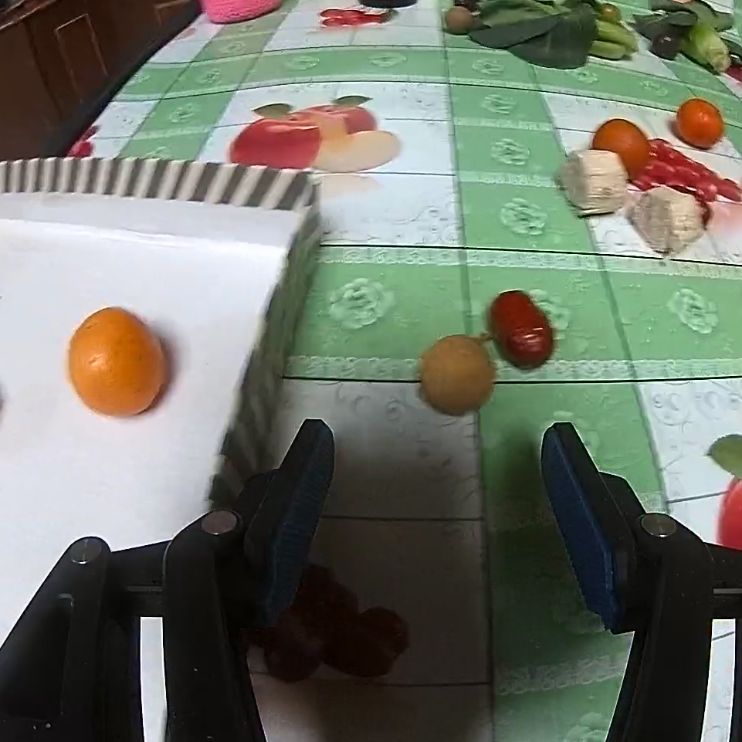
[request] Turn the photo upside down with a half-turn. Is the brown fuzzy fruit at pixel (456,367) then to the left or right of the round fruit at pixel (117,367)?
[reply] left
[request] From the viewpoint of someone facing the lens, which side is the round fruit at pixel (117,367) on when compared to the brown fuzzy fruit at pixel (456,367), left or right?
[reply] right
